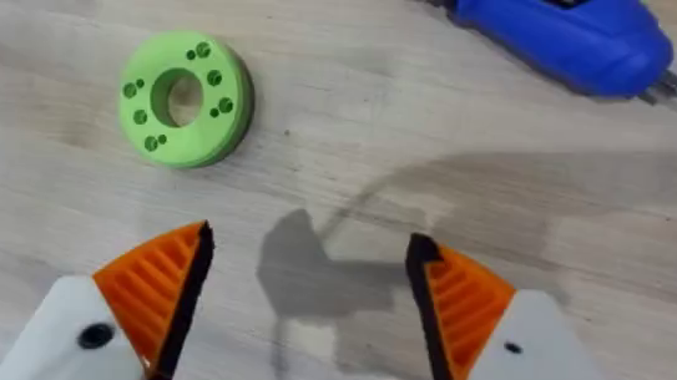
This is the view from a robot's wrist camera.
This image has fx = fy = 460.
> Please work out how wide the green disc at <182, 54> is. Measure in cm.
about 8.9 centimeters
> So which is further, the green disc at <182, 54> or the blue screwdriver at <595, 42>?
the green disc
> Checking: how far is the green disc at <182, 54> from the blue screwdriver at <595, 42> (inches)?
about 9.0 inches
